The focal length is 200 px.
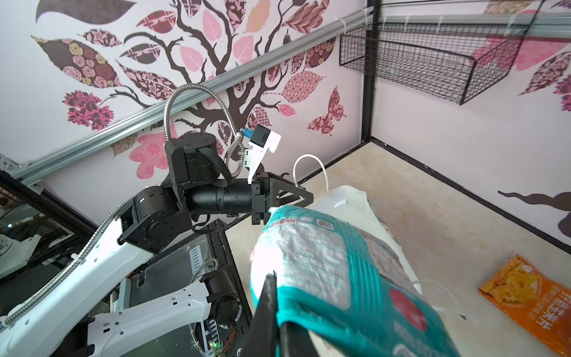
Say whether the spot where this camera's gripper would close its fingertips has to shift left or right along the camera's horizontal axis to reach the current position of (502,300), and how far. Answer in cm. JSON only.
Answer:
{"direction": "right", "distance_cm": 47.8}

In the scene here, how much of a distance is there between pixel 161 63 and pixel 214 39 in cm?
13.6

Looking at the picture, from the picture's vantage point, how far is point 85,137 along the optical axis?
0.466m

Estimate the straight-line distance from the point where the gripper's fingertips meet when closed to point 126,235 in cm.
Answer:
26.0

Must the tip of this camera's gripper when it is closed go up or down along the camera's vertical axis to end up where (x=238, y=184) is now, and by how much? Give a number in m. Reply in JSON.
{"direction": "up", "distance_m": 0.027}

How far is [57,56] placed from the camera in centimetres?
39.2

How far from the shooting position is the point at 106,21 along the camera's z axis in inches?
15.71

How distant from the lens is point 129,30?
42.0cm

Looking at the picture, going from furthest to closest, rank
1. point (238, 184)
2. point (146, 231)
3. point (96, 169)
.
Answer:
point (96, 169)
point (238, 184)
point (146, 231)

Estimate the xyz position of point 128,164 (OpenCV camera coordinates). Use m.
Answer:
(-0.404, -0.012, 0.545)

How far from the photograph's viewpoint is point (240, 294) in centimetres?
56.2

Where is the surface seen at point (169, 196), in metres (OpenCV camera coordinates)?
(-0.166, 0.039, 0.308)

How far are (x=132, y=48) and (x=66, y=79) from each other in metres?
0.143

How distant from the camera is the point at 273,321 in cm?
6.6

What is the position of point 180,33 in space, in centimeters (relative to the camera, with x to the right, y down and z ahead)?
(-22.1, -29.1, 46.0)

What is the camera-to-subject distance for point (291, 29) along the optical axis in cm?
56.2

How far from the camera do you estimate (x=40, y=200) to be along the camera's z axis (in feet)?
1.526

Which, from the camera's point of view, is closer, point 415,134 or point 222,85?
point 222,85

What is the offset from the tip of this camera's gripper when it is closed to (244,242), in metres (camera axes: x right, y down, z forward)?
(-0.112, 0.182, 0.587)

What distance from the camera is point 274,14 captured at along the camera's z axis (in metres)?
0.525

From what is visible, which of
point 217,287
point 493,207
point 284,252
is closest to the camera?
point 284,252

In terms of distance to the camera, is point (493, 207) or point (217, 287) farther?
point (493, 207)

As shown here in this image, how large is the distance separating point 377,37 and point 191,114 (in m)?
0.634

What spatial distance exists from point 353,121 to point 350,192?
546 millimetres

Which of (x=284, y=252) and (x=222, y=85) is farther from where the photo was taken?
(x=222, y=85)

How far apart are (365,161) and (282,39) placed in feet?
1.704

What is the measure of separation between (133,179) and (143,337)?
37.4cm
